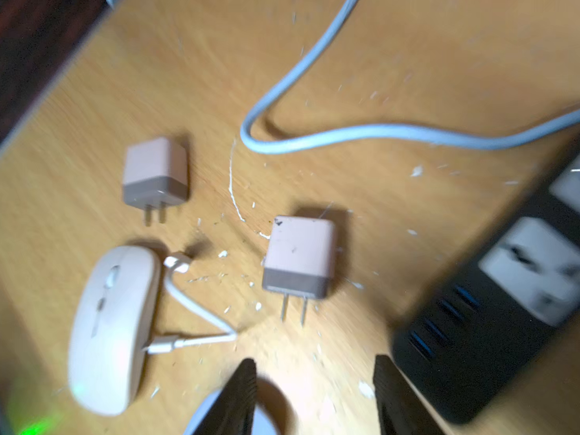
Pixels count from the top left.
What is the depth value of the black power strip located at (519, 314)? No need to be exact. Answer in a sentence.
The camera's distance to the black power strip located at (519, 314) comes out to 11 centimeters.

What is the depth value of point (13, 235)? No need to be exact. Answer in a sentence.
The camera's distance to point (13, 235) comes out to 28 centimeters.

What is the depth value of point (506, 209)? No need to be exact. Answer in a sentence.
The camera's distance to point (506, 209) comes out to 15 centimeters.

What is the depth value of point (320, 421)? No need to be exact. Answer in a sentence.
The camera's distance to point (320, 421) comes out to 16 centimeters.

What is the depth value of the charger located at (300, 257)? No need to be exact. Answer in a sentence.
The camera's distance to the charger located at (300, 257) comes out to 15 centimeters.

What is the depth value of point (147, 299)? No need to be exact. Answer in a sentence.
The camera's distance to point (147, 299) comes out to 20 centimeters.

